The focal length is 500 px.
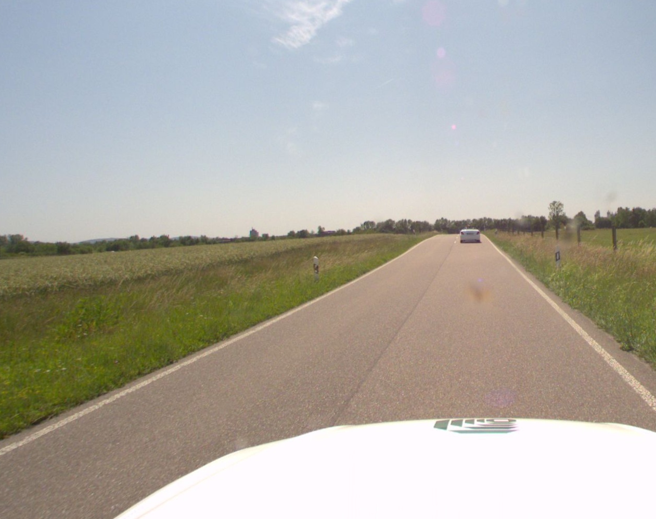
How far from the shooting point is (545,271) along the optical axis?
13167mm

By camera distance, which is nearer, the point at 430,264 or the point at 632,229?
the point at 430,264

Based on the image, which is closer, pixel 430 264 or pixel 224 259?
pixel 430 264

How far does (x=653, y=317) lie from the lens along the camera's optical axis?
5.68 metres

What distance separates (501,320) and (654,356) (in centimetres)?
303

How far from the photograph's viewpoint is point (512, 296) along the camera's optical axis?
1024 cm

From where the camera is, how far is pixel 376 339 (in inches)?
280

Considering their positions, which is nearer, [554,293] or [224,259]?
[554,293]

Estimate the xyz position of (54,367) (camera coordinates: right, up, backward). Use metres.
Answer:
(-2.92, -1.18, -6.89)

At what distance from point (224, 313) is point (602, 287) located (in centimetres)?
752

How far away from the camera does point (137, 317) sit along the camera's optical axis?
10.1 meters

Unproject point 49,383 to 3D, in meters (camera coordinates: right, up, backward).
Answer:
(-2.74, -1.25, -6.37)

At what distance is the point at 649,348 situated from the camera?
5094 millimetres

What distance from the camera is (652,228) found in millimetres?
41857

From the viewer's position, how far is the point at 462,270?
676 inches

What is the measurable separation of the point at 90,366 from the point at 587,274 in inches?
364

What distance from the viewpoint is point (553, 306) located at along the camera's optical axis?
8679mm

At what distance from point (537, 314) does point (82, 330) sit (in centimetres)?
729

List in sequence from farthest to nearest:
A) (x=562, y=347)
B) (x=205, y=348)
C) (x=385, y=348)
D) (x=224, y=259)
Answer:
1. (x=224, y=259)
2. (x=205, y=348)
3. (x=385, y=348)
4. (x=562, y=347)

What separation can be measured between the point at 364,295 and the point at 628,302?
642 centimetres

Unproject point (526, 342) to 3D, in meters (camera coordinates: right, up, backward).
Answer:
(2.57, -1.09, -6.21)

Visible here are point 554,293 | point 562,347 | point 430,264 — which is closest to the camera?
point 562,347

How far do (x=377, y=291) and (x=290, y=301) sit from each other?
7.54ft
